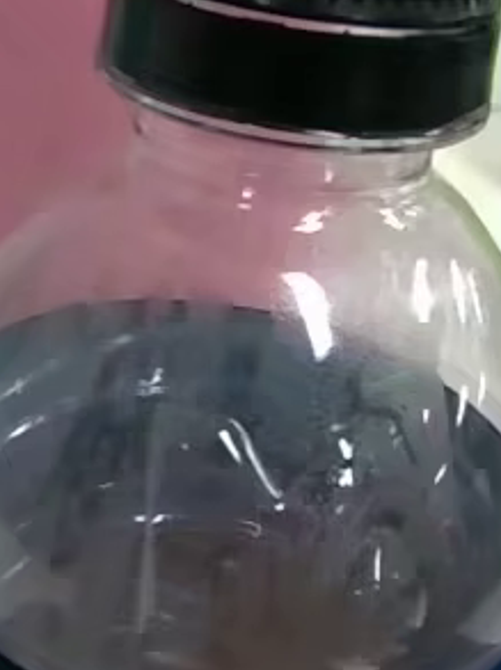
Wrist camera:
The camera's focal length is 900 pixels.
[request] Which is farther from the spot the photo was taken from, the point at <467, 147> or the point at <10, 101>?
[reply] Looks like the point at <467, 147>.
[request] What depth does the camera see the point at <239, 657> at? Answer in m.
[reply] Somewhere near 0.08 m.
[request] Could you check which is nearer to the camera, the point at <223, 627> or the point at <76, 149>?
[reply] The point at <223, 627>, I think.
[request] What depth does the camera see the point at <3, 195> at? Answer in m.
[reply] Somewhere near 0.15 m.
